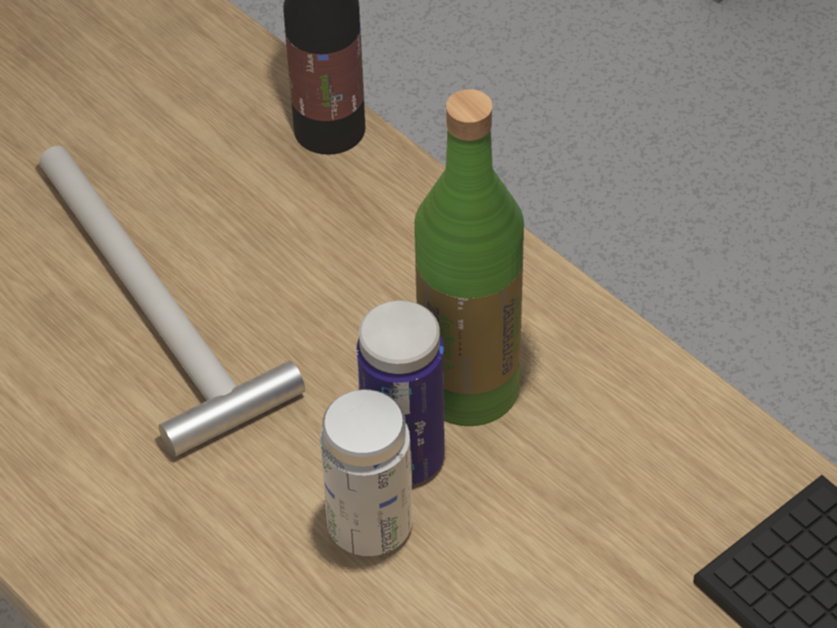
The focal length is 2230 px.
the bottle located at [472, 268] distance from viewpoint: 1.52 meters
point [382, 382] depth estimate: 1.53 meters
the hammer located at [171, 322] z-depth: 1.69 meters
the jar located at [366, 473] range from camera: 1.50 meters
